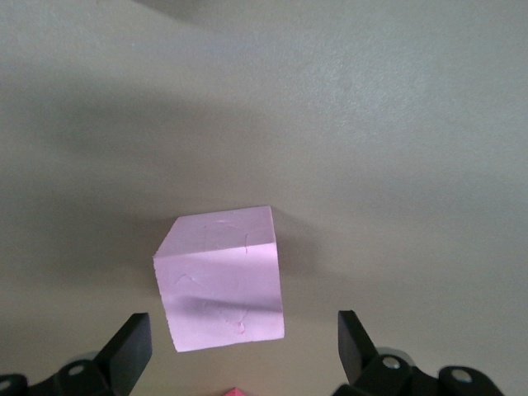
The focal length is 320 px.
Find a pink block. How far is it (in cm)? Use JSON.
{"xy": [215, 260], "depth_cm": 16.3}
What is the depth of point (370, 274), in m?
0.239
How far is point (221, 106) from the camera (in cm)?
19.7
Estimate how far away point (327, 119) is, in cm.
20.4
